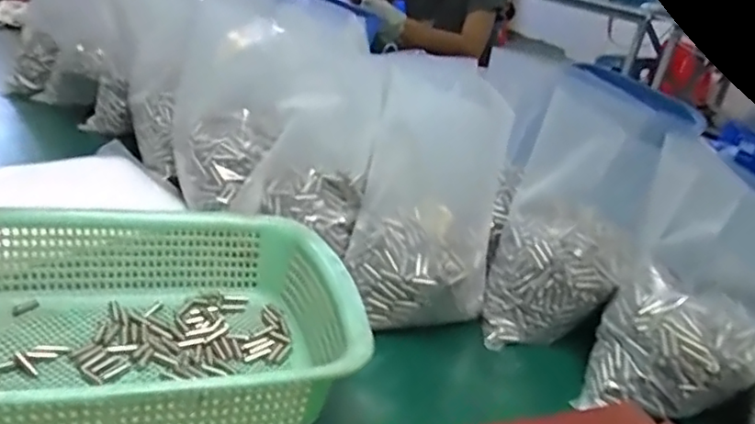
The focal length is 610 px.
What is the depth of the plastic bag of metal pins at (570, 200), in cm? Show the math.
Endpoints: (579, 69), (500, 348)
Actual size ≈ 26.2 cm
Size in pixels = √((579 - 500)² + (348 - 69)²) = 290 px
Depth = focal length × actual size / size in pixels = 610 × 26.2 / 290 = 55.1 cm
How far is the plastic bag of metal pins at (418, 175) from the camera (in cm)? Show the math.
Endpoints: (448, 57), (409, 326)
Actual size ≈ 23.9 cm
Size in pixels = √((448 - 409)² + (326 - 57)²) = 272 px
Depth = focal length × actual size / size in pixels = 610 × 23.9 / 272 = 53.6 cm
